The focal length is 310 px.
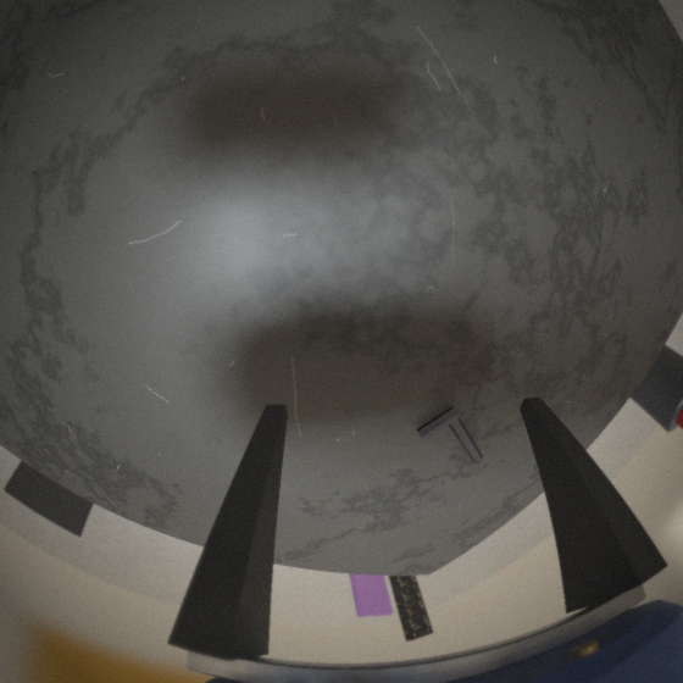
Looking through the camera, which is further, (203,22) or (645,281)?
(645,281)

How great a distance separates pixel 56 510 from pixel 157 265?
7.222ft

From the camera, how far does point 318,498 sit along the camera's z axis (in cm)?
15.4

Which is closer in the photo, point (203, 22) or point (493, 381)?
point (203, 22)

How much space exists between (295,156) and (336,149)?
0.041 ft

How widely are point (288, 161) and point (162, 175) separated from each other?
0.040 meters

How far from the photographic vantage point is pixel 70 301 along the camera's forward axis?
0.285 ft

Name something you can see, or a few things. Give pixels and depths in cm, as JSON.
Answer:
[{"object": "hex key", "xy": [457, 429], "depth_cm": 13.6}]

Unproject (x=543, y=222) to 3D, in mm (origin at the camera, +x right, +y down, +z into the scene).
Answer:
(82, -48, 101)

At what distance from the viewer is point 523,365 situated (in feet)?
0.436

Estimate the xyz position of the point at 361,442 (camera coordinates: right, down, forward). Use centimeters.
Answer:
(0.9, 4.6, 13.8)

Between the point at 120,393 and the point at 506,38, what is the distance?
212 mm

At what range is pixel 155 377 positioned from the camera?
107 millimetres

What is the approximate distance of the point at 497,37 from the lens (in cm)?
6.4

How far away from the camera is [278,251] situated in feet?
0.309

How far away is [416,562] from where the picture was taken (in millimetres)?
229

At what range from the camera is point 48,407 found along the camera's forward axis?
0.105 m
